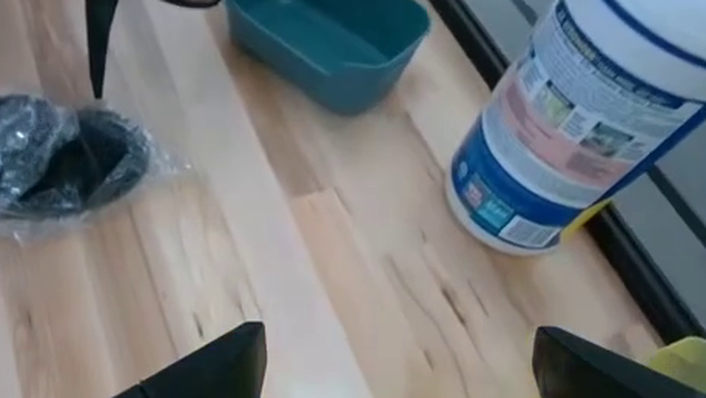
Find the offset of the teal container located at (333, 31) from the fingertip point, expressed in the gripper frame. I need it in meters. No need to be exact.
Left 0.03 m, up 0.09 m, forward 0.39 m.

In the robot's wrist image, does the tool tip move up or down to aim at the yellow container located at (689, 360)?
Down.

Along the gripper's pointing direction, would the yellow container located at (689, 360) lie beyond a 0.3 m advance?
Nope.

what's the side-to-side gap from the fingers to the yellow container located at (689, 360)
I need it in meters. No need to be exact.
Right 0.19 m.

